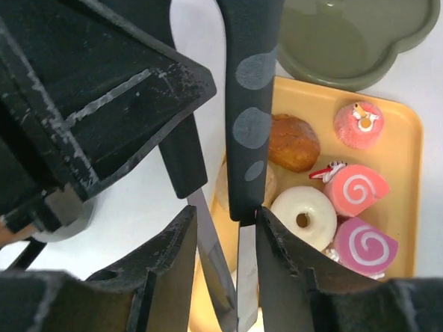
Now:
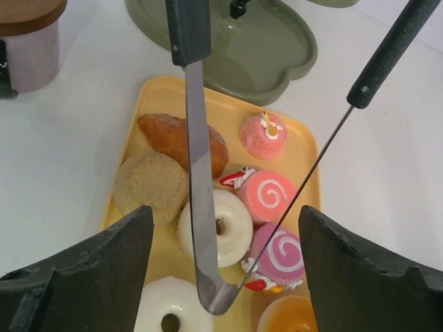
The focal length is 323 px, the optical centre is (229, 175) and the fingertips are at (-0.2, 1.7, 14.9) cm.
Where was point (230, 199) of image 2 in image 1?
[314, 195]
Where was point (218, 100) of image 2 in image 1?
[314, 92]
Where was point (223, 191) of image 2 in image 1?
[308, 188]
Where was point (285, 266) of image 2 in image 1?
[366, 260]
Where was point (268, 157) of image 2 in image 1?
[363, 147]
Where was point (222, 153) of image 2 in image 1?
[313, 148]
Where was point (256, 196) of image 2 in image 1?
[341, 192]
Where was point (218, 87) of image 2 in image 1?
[313, 78]
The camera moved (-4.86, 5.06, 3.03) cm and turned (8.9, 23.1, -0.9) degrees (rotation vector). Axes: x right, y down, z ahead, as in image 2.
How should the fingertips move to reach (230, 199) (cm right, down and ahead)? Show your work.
Match in image 1: (314, 195)
Lens distortion: small
Without the rotation = (314, 195) rotated by (-8.9, -23.1, 0.9) degrees = (181, 246)
Parallax in x = 181 − 230 = -49 px
Pixels from centre = 181 − 229 = -48 px
Depth = (focal length × move right − pixels from centre × move ahead) ÷ parallax = (323 × (-4.86) − (-48) × 3.03) ÷ (-49) = (-1569.78 − (-145.44)) ÷ (-49) = -1424.34 ÷ (-49) = 29.1 cm
Right of the camera = (x − centre x) × depth ÷ focal length = (230 − 229) × 29.1 ÷ 323 = 0.1 cm
Down from the camera = (y − centre y) × depth ÷ focal length = (199 − 175) × 29.1 ÷ 323 = 2.2 cm
From the fingertips = (right, down, depth) − fingertips = (0.1, 2.2, 29.1) − (-0.2, 1.7, 14.9) = (0.3, 0.5, 14.2) cm
Would the fingertips close on that exact spot? no
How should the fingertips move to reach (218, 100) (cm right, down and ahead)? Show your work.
Match in image 1: (314, 92)
Lens distortion: small
Without the rotation = (314, 92) rotated by (-8.9, -23.1, 0.9) degrees = (182, 146)
Parallax in y = 146 − 100 = 46 px
Pixels from centre = 146 − 175 = -29 px
Depth = (focal length × move down − pixels from centre × move ahead) ÷ parallax = (323 × 5.06 − (-29) × 3.03) ÷ 46 = (1634.38 − (-87.87)) ÷ 46 = 1722.25 ÷ 46 = 37.4 cm
Right of the camera = (x − centre x) × depth ÷ focal length = (218 − 229) × 37.4 ÷ 323 = -1.3 cm
Down from the camera = (y − centre y) × depth ÷ focal length = (100 − 175) × 37.4 ÷ 323 = -8.7 cm
From the fingertips = (right, down, depth) − fingertips = (-1.3, -8.7, 37.4) − (-0.2, 1.7, 14.9) = (-1.1, -10.4, 22.5) cm
Would the fingertips close on that exact spot? no
